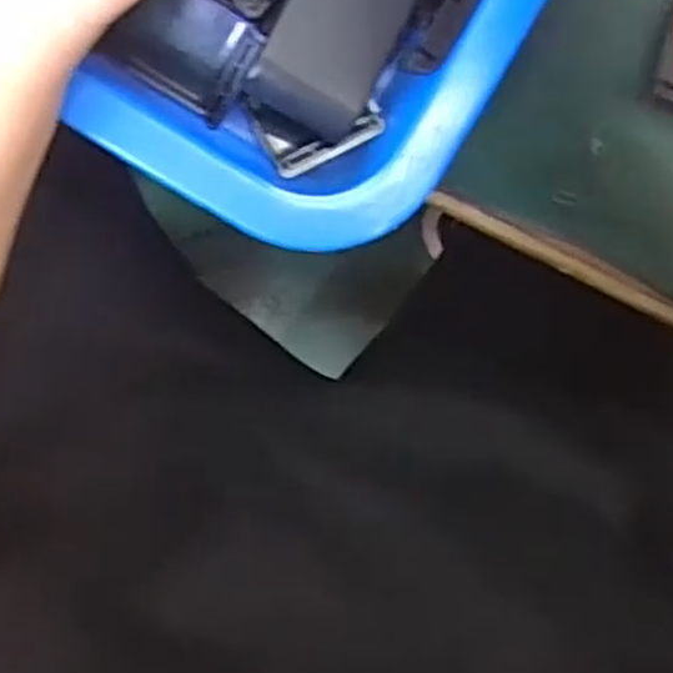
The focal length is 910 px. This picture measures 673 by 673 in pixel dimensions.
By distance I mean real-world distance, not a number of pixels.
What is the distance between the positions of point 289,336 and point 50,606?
80.3 cm

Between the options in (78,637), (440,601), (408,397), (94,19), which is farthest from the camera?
(408,397)

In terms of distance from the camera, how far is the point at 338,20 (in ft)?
0.917

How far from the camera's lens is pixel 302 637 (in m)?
0.282

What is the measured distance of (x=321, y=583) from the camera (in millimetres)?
307

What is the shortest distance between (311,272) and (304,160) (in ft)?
2.394

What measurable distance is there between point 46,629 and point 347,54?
0.195m

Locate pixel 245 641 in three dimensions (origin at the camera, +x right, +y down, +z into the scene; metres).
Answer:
(-0.028, 0.091, 0.275)

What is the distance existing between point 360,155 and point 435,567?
14.5 centimetres

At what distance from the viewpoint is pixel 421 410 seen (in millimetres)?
417

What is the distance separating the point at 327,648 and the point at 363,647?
12 mm

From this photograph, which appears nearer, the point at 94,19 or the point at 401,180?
the point at 94,19

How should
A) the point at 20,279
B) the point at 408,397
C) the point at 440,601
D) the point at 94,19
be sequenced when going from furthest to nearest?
the point at 408,397 > the point at 20,279 > the point at 440,601 > the point at 94,19

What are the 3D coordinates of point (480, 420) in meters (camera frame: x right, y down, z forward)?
(0.063, 0.037, 0.409)

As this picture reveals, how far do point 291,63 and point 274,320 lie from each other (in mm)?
791

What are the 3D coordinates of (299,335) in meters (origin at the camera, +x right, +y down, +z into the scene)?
(-0.045, -0.002, 1.066)

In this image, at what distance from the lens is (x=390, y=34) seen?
28.3cm

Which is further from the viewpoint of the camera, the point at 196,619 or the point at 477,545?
the point at 477,545

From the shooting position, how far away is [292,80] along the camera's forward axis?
282mm

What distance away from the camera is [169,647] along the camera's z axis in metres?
0.264

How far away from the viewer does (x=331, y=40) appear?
0.921 ft

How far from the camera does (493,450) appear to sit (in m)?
0.385

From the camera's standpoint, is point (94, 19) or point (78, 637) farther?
point (78, 637)
